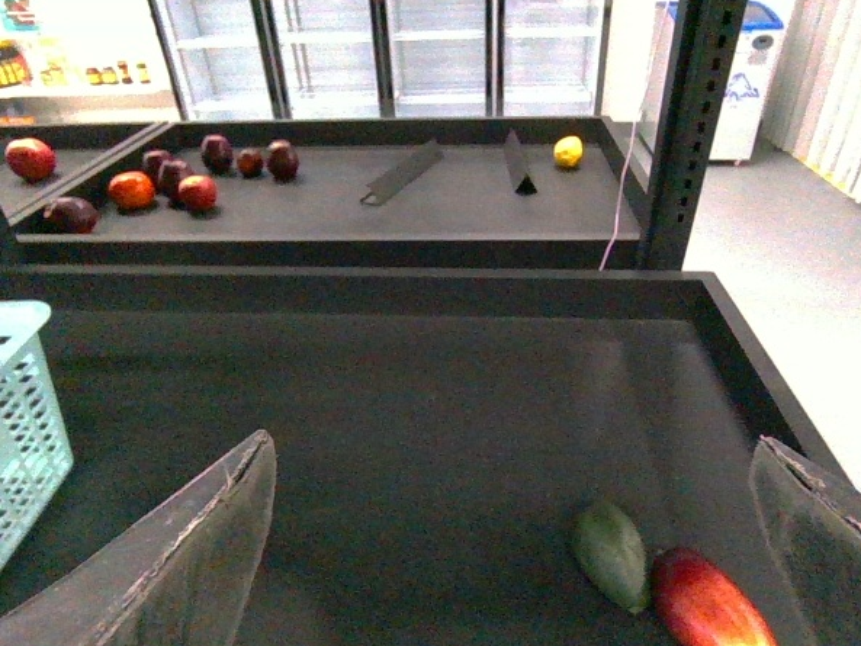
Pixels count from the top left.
The axial distance from the jaws to the green oval fruit at (613,555) is 245 millimeters.
In the left-right direction, the red-and-yellow fruit at (712,610) is displaced from the claw by 178 millimeters right.
Counting only the direction the gripper points, the red-and-yellow fruit at (712,610) is ahead of the jaw tips by 192 millimeters.
The end effector points straight at the green oval fruit at (613,555) after shifting 115 millimeters right and 336 millimeters down.
In this camera frame, the fingers aim at the red-and-yellow fruit at (712,610) once they move down.
